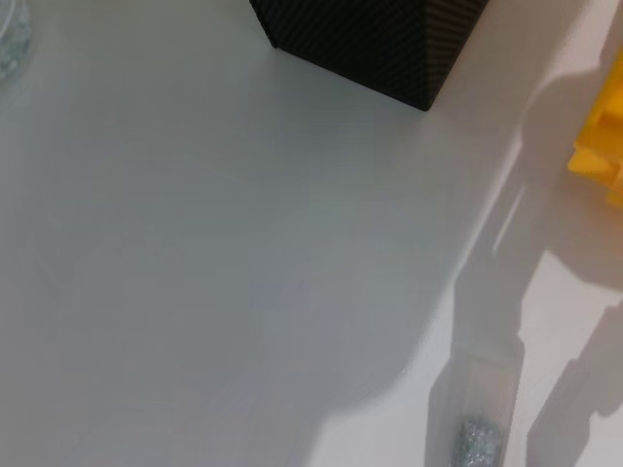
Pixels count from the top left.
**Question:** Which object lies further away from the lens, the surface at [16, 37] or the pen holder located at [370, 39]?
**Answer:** Farther: the surface at [16, 37]

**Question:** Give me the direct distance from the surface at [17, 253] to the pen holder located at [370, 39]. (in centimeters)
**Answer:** About 16.4 cm, straight-line.

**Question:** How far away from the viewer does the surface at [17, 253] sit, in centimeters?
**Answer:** The surface at [17, 253] sits about 24.2 cm away.

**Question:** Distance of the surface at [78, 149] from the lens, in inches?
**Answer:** Approximately 9.8 in.

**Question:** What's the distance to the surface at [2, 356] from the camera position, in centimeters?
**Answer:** Roughly 23.3 cm.

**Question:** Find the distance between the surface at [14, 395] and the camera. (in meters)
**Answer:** Roughly 0.228 m from the viewpoint.

